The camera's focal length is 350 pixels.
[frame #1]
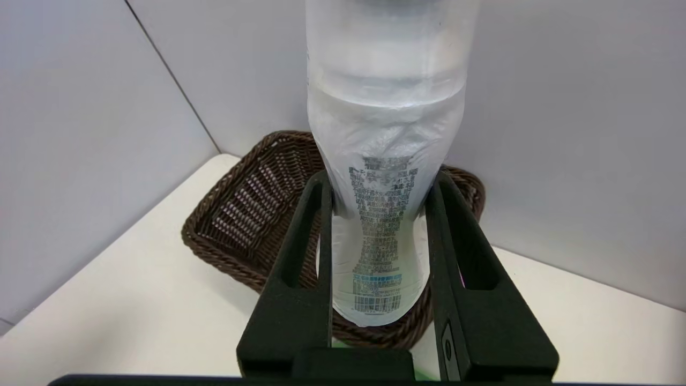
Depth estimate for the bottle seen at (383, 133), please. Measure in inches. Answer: From where the picture was taken, the bottle seen at (383, 133) is about 3.8 inches away.
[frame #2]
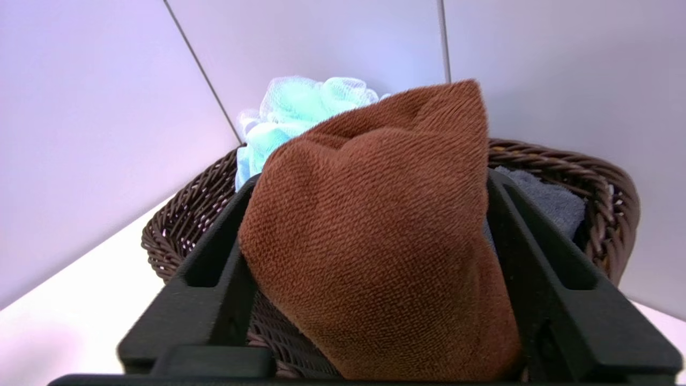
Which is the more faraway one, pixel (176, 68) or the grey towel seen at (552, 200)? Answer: Seen from the camera, of pixel (176, 68) and the grey towel seen at (552, 200) the further one is pixel (176, 68).
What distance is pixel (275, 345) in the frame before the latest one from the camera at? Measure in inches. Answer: The estimated depth of pixel (275, 345) in the frame before the latest one from the camera is 2.8 inches.
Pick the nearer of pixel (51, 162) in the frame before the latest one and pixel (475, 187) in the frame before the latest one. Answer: Between pixel (51, 162) in the frame before the latest one and pixel (475, 187) in the frame before the latest one, the lens is nearest to pixel (475, 187) in the frame before the latest one.
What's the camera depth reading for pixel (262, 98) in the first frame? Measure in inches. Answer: Pixel (262, 98) in the first frame is at a depth of 18.6 inches.
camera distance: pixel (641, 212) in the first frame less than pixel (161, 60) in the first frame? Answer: Yes.
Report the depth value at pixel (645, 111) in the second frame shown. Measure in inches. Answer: The z-distance from the camera to pixel (645, 111) in the second frame shown is 6.7 inches.
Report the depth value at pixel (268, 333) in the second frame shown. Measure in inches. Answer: As far as I can tell, pixel (268, 333) in the second frame shown is 7.7 inches from the camera.
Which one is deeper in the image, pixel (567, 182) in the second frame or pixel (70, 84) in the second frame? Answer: Seen from the camera, of pixel (70, 84) in the second frame and pixel (567, 182) in the second frame the further one is pixel (70, 84) in the second frame.
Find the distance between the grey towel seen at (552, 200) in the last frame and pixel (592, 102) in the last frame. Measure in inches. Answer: A straight line from the grey towel seen at (552, 200) in the last frame to pixel (592, 102) in the last frame would be 2.2 inches long.
